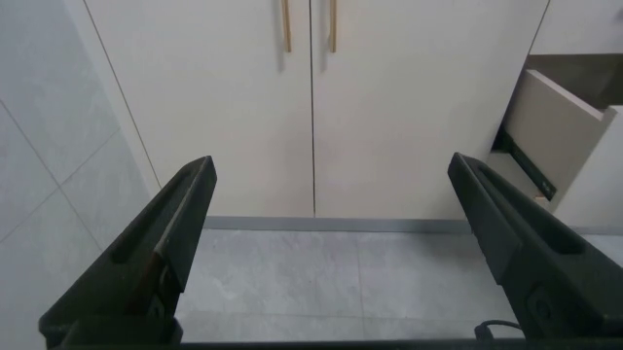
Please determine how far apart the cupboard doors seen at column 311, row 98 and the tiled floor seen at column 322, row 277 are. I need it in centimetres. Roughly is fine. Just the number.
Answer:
47
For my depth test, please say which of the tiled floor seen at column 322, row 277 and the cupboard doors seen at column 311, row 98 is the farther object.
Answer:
tiled floor
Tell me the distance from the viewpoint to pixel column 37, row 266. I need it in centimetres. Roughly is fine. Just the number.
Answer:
47
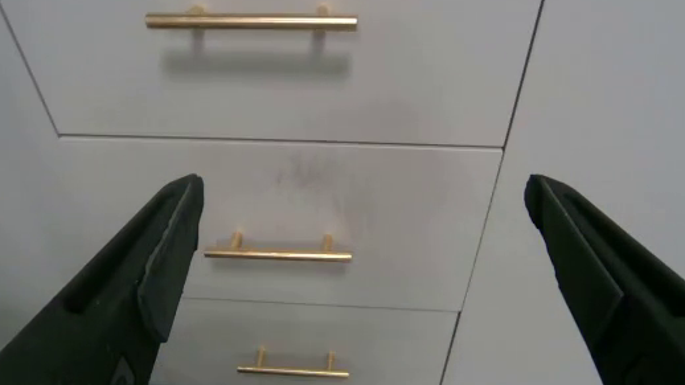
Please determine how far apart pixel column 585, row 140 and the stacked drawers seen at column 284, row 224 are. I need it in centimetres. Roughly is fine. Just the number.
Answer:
30
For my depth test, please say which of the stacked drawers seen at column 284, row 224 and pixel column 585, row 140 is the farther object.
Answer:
stacked drawers seen at column 284, row 224
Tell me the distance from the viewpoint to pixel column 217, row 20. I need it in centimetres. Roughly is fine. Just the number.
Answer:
31
